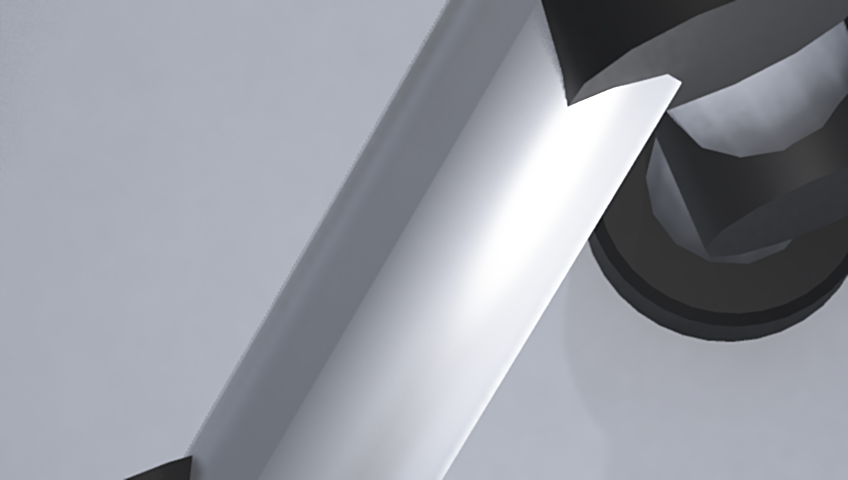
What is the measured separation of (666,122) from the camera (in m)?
1.02

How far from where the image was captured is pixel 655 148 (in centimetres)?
111.4

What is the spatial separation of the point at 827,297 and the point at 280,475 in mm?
396

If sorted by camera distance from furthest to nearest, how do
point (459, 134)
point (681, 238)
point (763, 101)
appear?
point (681, 238) > point (763, 101) > point (459, 134)

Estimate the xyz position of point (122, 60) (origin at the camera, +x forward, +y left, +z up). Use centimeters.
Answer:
(120.7, 11.4, 6.8)

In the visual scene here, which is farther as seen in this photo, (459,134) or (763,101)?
(763,101)

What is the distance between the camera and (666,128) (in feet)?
3.35

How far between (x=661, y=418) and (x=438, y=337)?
0.38 m

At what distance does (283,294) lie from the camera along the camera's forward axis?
0.83 meters

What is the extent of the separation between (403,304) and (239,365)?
0.187 feet

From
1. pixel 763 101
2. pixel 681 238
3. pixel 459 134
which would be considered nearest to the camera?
pixel 459 134

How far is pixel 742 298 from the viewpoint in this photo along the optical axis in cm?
114.9

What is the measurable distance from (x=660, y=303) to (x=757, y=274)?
0.119 feet

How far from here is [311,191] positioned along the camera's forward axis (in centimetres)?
119.5

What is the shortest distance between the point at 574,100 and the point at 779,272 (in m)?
0.38

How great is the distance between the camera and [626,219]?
1.16m

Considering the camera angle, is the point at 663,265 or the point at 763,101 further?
the point at 663,265

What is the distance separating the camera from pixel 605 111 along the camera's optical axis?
790 millimetres

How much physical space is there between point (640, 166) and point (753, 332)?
0.07 metres

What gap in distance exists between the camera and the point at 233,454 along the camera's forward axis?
82.4cm

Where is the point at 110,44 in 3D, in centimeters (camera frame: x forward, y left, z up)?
(120.9, 11.8, 7.4)

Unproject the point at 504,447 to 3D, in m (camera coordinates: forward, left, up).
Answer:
(1.172, -0.029, -0.076)

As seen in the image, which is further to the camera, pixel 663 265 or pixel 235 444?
pixel 663 265
